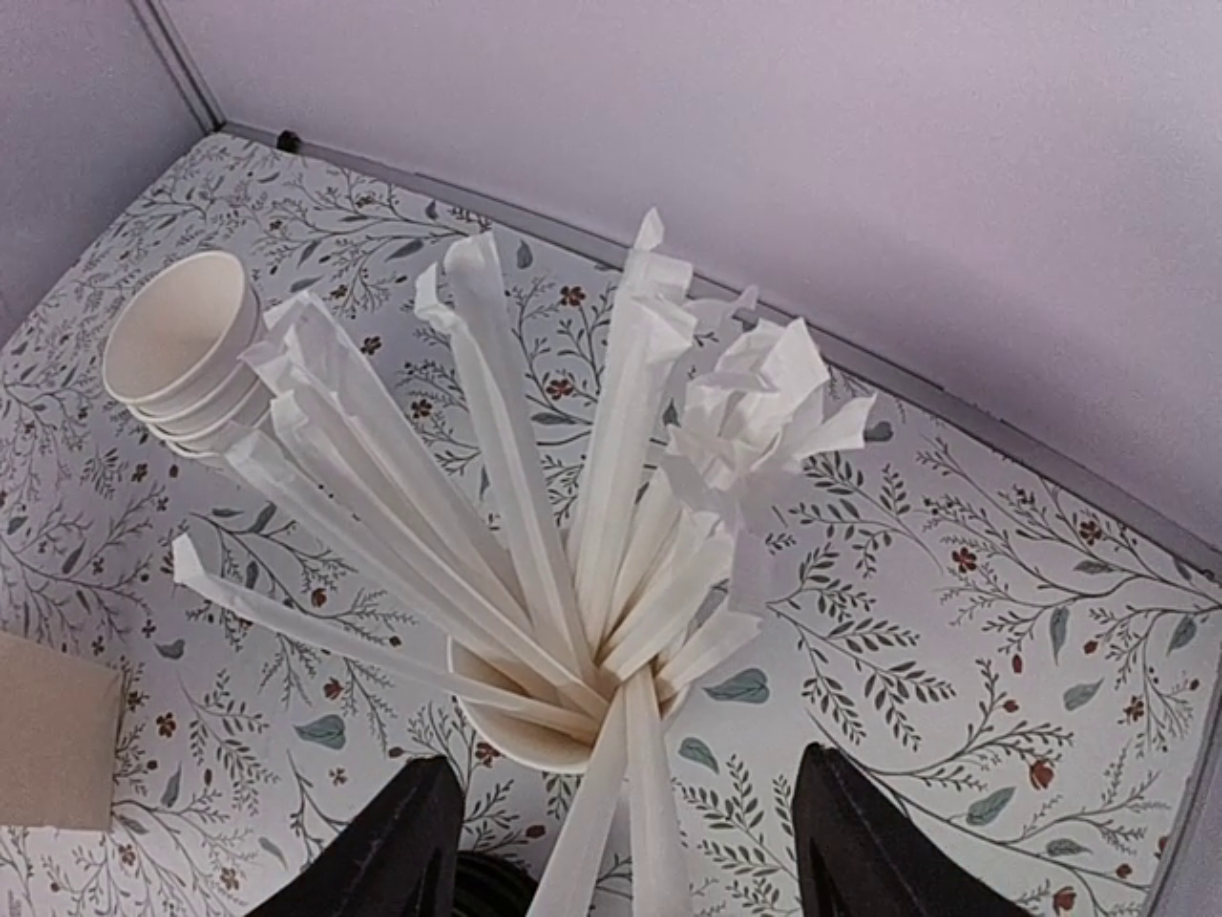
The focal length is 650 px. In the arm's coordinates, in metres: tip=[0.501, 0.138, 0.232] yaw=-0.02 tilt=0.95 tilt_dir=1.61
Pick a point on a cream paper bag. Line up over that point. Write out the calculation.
Cream paper bag: at (73, 692)
Going straight down, the gripper lands at: (662, 783)
Gap right in the picture ≈ -0.350 m
Gap up in the picture ≈ 0.016 m
Picture right, in the arm's axes = (cos(yaw), sin(yaw)) = (cos(-0.02), sin(-0.02)) = (1.000, -0.020)
Picture up, in the arm's axes = (-sin(yaw), cos(yaw)) = (0.020, 1.000)
Move = gap right · picture right + gap up · picture up = -0.350 · (1.000, -0.020) + 0.016 · (0.020, 1.000) = (-0.350, 0.023) m
New position = tip + move = (0.501, 0.138) + (-0.350, 0.023) = (0.151, 0.161) m
Length of the move = √((-0.350)² + 0.023²) = 0.351 m
Lined up already (within 0.02 m)? 0.351 ≥ 0.02, so no
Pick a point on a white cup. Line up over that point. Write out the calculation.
White cup: at (180, 335)
Going straight down, the gripper lands at: (662, 783)
Gap right in the picture ≈ -0.234 m
Gap up in the picture ≈ 0.196 m
Picture right, in the arm's axes = (cos(yaw), sin(yaw)) = (cos(-0.02), sin(-0.02)) = (1.000, -0.020)
Picture up, in the arm's axes = (-sin(yaw), cos(yaw)) = (0.020, 1.000)
Move = gap right · picture right + gap up · picture up = -0.234 · (1.000, -0.020) + 0.196 · (0.020, 1.000) = (-0.230, 0.201) m
New position = tip + move = (0.501, 0.138) + (-0.230, 0.201) = (0.271, 0.339) m
Length of the move = √((-0.230)² + 0.201²) = 0.305 m
Lined up already (within 0.02 m)? 0.305 ≥ 0.02, so no
